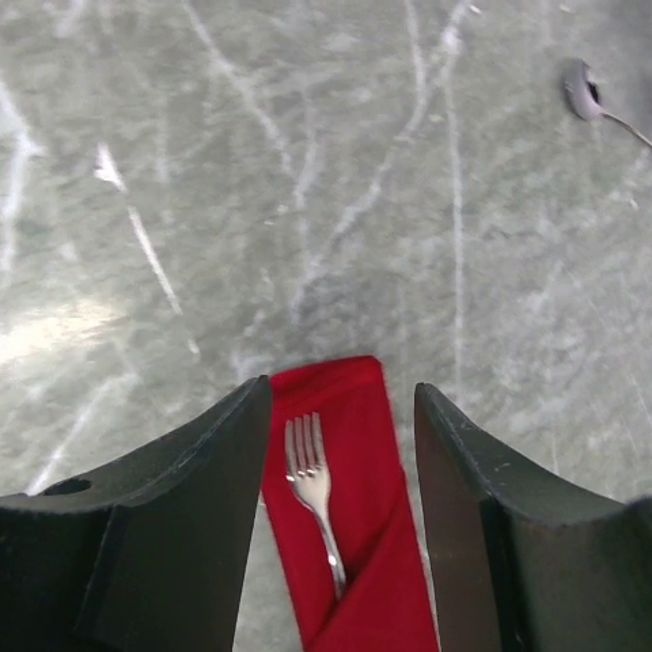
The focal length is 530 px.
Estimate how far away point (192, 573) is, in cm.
8.4
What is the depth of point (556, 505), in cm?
6.7
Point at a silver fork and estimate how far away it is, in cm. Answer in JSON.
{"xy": [307, 474], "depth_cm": 30.6}
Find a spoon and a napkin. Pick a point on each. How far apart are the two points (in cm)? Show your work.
Spoon: at (583, 94), depth ≈ 38.5 cm
Napkin: at (381, 614), depth ≈ 31.5 cm
Difference across the image ≈ 37.3 cm
Depth difference = 38.5 − 31.5 = 7.0 cm
Total distance = √(difference across the image² + depth difference²) = √(37.3² + 7.0²) = 38.0 cm
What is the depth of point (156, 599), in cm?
7.0
